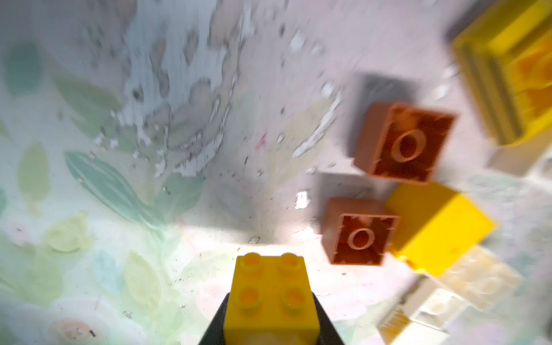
Give me the range from the camera to the square yellow brick at (270, 299). [centimetres]
=> 7.3 cm.
The spot at pixel (132, 145) vs the spot at pixel (412, 290), which is nearer the lens?
=> The spot at pixel (132, 145).
Which is closer to the camera if you compare the spot at pixel (480, 331) and the spot at pixel (242, 320)?
=> The spot at pixel (242, 320).
Is it the spot at pixel (446, 304) or the spot at pixel (47, 54) that's farther from the camera?
=> The spot at pixel (446, 304).
Along the viewing direction, how far away is the spot at pixel (228, 300)? [centimetres]
=> 7.4 cm.
How distant is the spot at pixel (242, 320) from the spot at pixel (480, 331)? [centimetres]
=> 24.1 cm.
